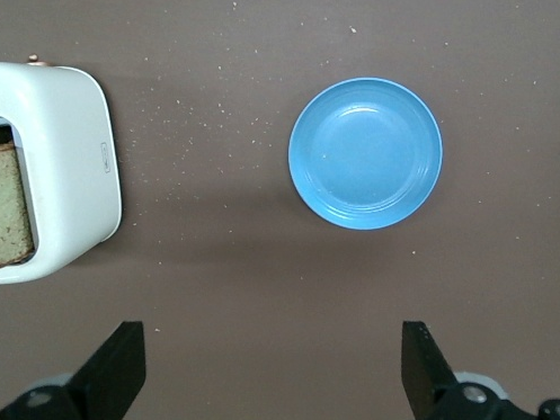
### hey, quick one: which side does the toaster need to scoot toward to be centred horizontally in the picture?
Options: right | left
right

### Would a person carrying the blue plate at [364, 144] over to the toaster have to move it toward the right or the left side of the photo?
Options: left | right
left

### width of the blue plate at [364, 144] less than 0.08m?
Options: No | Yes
No

